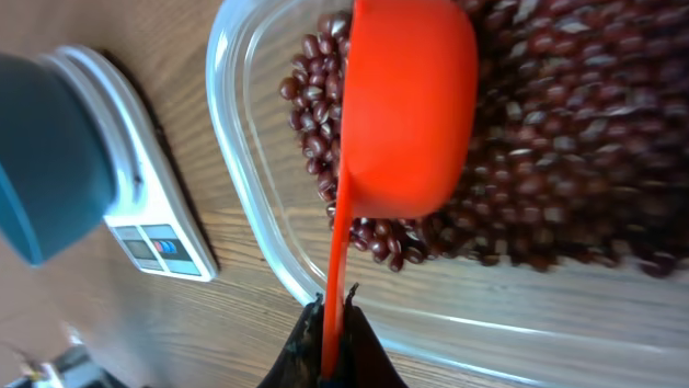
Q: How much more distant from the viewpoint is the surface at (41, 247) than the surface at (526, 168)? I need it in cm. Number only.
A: 12.9
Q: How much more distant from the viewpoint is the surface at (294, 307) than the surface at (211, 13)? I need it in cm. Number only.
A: 6.5
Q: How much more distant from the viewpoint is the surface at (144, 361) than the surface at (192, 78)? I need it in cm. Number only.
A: 37.6
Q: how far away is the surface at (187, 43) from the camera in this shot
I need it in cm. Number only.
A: 22.9
